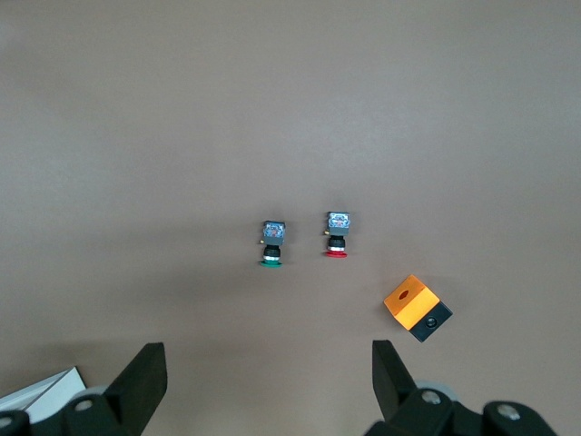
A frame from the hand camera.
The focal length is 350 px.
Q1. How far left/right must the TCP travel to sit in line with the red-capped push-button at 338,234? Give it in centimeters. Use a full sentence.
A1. The side-to-side move that centers the gripper on the red-capped push-button at 338,234 is 9.2 cm right.

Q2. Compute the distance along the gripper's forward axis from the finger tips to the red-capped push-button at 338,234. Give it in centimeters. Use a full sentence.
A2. The forward offset of the red-capped push-button at 338,234 from the gripper's fingertips along the gripper's pointing direction is 43.1 cm.

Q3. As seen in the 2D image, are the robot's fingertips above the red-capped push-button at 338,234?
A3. No.

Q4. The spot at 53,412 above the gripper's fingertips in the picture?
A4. No.

